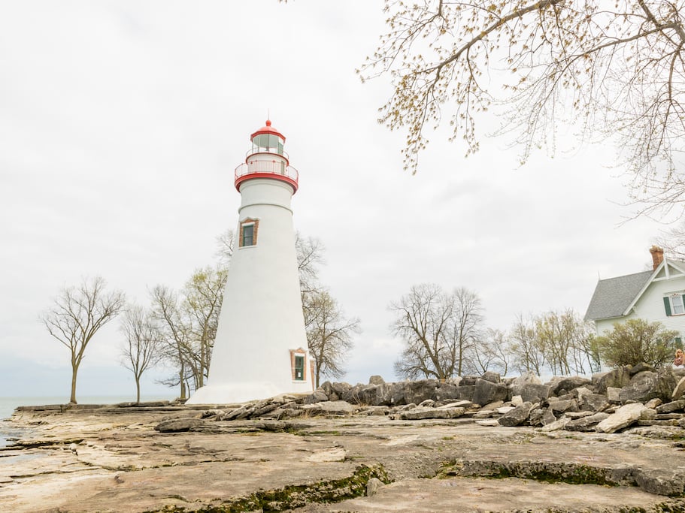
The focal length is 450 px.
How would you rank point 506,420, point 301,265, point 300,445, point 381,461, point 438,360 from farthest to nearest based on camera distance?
point 438,360 → point 301,265 → point 506,420 → point 300,445 → point 381,461

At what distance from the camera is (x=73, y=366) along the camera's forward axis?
3426 cm

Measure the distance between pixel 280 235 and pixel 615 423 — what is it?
17.3 m

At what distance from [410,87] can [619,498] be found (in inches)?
227

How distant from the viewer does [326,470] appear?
12.0ft

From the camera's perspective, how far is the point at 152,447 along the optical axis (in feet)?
23.8

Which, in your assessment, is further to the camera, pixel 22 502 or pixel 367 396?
pixel 367 396

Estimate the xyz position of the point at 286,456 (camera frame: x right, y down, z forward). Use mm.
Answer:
(-600, 2142, 4821)

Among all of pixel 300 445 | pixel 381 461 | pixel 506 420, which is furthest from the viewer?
pixel 506 420

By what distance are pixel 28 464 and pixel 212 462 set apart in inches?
136

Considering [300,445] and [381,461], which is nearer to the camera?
[381,461]

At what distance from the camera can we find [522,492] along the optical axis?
2.88 m

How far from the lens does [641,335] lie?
13.6 meters

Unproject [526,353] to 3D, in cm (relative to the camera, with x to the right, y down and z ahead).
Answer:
(1896, 999, 4673)

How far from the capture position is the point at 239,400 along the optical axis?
747 inches

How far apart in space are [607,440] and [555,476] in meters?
2.47

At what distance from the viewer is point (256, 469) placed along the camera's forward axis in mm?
3874

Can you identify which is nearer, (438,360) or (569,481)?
(569,481)

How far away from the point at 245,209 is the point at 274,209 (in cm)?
152

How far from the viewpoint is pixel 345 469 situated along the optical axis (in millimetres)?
3675

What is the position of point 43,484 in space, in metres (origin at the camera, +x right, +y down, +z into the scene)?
(-2.94, 2.24, 4.40)

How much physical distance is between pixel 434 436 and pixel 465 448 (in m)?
1.23

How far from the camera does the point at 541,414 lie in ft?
25.1
